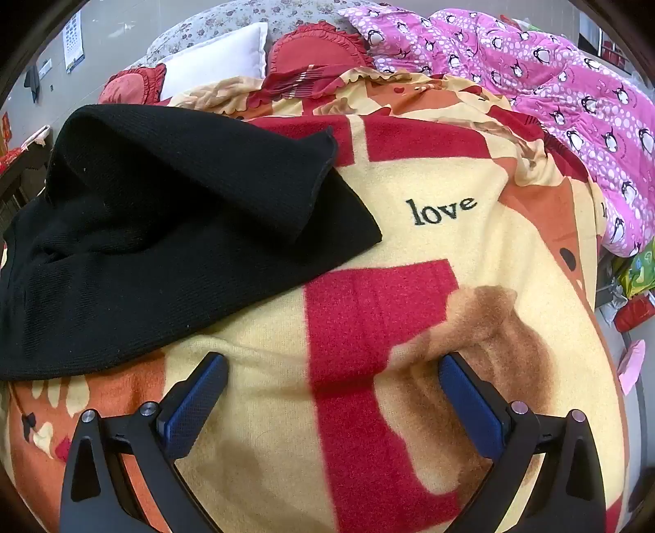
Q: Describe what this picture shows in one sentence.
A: A two-jawed gripper with blue pads hovers over a bed covered by a cream, red and orange blanket, with a black piece of fabric lying on top and pillows and a pink penguin-print cloth behind.
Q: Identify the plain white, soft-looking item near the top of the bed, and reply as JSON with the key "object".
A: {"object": "pillow"}
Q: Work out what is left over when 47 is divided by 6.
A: A remainder of 5
Q: depth of the spot at (324,116)
[m] Digits only.
A: 0.173
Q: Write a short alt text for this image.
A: Robot gripper above a bed with a colorful blanket and a folded black cloth.
Q: Guess how far the point at (164,254) is from the lens. [m] Digits only.
A: 0.132
Q: How far back from the lens is the spot at (251,95), in m? Digits only.
A: 0.481
Q: Tell me the distance between the camera and the spot at (196,243). [m] Digits only.
A: 0.130
